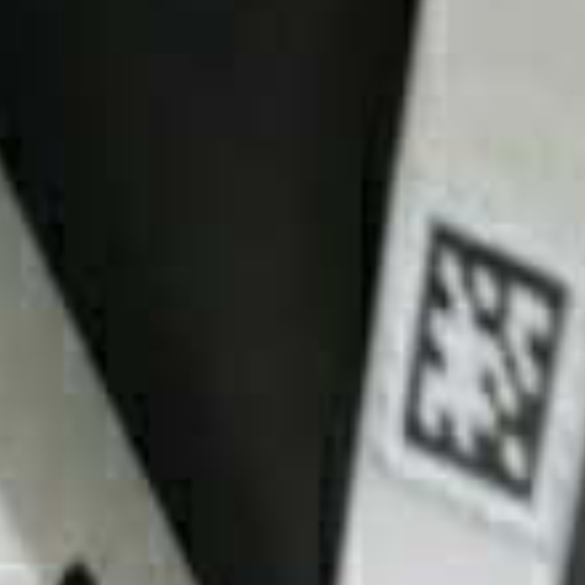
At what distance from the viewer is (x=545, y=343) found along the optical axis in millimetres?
111

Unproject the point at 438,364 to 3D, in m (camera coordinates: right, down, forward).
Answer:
(0.020, 0.006, 0.116)

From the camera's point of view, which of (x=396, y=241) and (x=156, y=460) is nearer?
(x=396, y=241)

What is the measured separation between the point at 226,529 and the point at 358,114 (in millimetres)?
53

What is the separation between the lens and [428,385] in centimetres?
11.7

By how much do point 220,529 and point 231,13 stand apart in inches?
2.18

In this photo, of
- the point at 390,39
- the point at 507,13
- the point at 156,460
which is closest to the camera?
the point at 507,13

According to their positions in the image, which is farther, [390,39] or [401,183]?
[390,39]

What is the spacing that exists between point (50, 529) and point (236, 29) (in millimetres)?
54

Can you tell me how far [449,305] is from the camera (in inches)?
4.49

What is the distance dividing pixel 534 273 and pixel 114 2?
0.250ft

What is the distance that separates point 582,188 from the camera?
10.6 cm

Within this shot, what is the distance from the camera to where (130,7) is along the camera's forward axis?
0.145 meters

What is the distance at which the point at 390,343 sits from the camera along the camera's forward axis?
0.118m

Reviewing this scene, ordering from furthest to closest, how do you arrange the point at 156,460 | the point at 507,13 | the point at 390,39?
the point at 156,460 → the point at 390,39 → the point at 507,13

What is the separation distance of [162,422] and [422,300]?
0.063 meters

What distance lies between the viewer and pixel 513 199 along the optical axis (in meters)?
0.109

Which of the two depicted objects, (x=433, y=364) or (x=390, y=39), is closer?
(x=433, y=364)

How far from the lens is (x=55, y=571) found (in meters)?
0.140

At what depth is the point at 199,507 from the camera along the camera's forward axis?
0.534ft

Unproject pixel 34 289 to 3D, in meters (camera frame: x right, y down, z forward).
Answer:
(-0.044, 0.000, 0.154)

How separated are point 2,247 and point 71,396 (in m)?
0.018

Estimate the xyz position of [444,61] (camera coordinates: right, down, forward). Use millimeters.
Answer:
(20, -17, 107)
